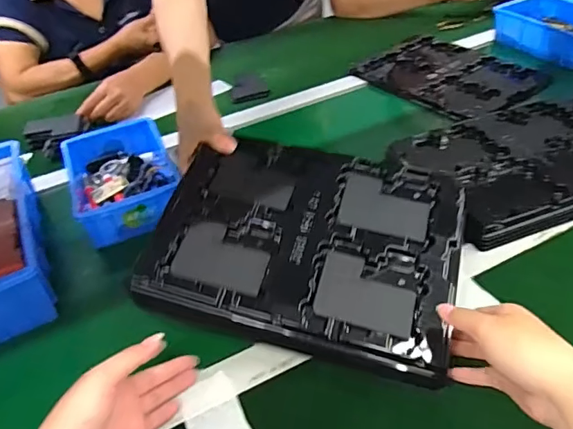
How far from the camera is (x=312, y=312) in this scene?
0.44m

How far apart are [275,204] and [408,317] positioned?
6.78 inches

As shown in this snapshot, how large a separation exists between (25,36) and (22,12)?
4.8 cm

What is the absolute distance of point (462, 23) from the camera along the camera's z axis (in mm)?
1059

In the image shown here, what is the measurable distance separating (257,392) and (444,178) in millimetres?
285

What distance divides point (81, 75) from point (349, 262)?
31.73 inches

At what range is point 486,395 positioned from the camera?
0.43 meters

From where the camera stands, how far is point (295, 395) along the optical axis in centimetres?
44.2

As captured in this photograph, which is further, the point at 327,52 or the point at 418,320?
the point at 327,52

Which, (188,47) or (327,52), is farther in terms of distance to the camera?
(327,52)

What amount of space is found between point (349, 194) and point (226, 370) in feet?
0.71

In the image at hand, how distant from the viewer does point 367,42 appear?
1.11m

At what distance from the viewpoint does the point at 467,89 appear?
32.97 inches

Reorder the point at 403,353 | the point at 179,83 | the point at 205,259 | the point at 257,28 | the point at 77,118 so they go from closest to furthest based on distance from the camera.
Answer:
the point at 403,353 < the point at 205,259 < the point at 179,83 < the point at 77,118 < the point at 257,28

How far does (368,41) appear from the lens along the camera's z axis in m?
1.11

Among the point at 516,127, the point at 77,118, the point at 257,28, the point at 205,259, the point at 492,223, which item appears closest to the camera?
the point at 205,259

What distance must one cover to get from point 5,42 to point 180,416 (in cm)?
91.9

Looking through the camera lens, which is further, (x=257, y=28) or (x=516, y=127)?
(x=257, y=28)

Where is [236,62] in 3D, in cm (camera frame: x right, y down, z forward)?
(-10.5, -31.9, 102.8)

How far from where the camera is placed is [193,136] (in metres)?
0.58

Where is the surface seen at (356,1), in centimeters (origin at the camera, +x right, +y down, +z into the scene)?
(15.9, -49.0, 112.8)

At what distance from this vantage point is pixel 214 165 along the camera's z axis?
540 millimetres

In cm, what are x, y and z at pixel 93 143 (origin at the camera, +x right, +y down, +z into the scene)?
(-28.8, -10.6, 72.6)
